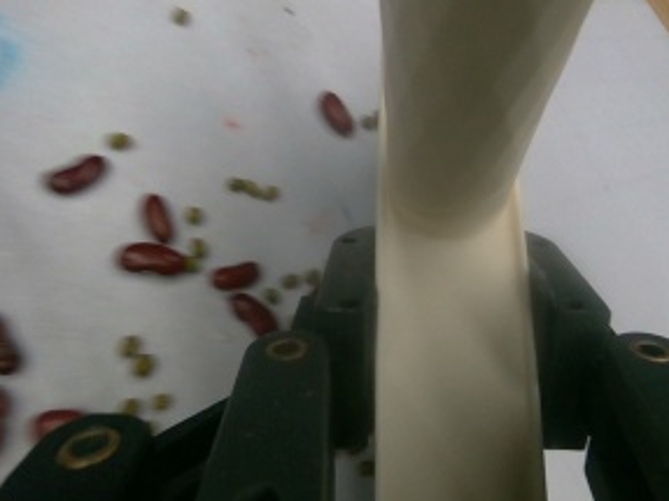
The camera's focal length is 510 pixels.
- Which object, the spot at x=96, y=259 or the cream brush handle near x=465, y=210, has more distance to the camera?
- The spot at x=96, y=259, it's more distant.
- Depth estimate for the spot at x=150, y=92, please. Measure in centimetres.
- About 16.8 cm from the camera.
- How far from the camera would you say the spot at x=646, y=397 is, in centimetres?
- 5.8 cm or so.
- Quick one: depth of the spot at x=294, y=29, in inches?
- Roughly 7.9 in.
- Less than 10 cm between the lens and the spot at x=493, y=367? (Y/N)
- Y.
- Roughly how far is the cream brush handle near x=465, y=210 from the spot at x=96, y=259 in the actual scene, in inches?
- About 3.9 in.
